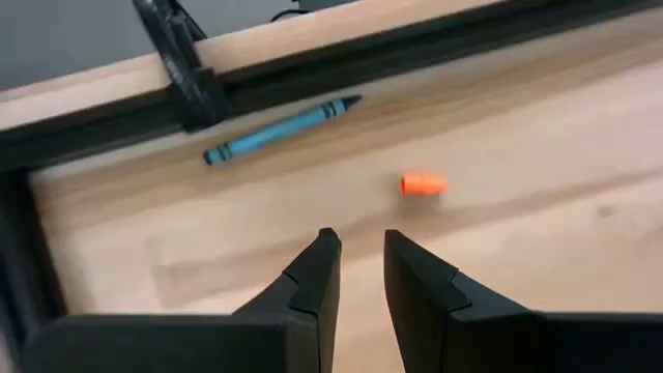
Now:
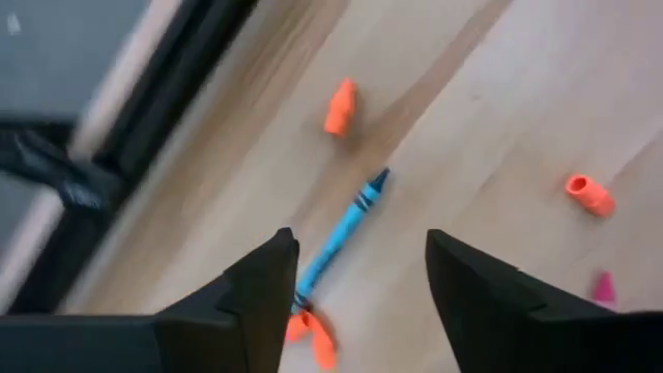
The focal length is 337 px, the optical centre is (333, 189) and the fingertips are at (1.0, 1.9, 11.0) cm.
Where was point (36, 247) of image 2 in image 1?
[99, 104]
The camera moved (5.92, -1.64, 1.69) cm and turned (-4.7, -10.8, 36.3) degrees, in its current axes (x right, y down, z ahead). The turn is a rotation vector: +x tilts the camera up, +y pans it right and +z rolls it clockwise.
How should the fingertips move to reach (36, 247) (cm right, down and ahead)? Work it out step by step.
Same point in image 1: (99, 104)
Lens distortion: small
With the camera's turn undone = (99, 104) rotated by (4.7, 10.8, -36.3) degrees = (167, 209)
Parallax in x = 167 − 36 = 131 px
Pixels from centre = 167 − 333 = -166 px
Depth = (focal length × move right − pixels from centre × move ahead) / parallax = (337 × 5.92 − (-166) × 1.69) / 131 = (1995.04 − (-280.54)) / 131 = 2275.58 / 131 = 17.4 cm
Right of the camera ≈ -15.6 cm
Down from the camera ≈ 3.0 cm
Offset = (right, down, depth) − fingertips = (-15.6, 3.0, 17.4) − (1.0, 1.9, 11.0) = (-16.6, 1.1, 6.4) cm
Would closing now pinch that exact spot? no
